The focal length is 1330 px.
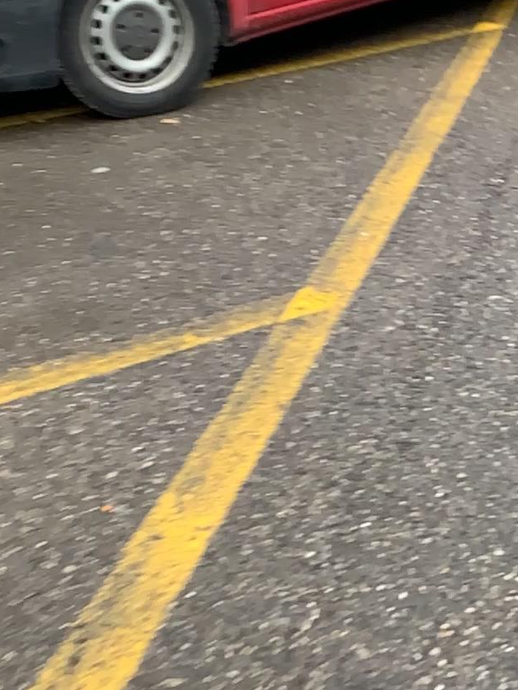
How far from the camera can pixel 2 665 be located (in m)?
2.13

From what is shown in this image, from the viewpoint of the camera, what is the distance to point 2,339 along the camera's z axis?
3.32 m

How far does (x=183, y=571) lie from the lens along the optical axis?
2336mm

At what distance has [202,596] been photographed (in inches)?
89.0

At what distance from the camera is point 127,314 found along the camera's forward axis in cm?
340

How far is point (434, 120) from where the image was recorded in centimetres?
484

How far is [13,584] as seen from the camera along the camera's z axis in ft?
7.68

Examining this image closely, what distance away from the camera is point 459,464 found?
2571 millimetres

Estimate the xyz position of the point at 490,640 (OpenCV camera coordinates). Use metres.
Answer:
(0.37, 0.47, 2.08)

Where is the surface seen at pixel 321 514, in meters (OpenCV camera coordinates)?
(0.12, 0.31, 2.45)

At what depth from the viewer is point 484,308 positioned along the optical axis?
10.6ft

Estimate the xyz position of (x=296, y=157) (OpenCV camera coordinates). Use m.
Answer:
(0.13, -0.64, 4.54)
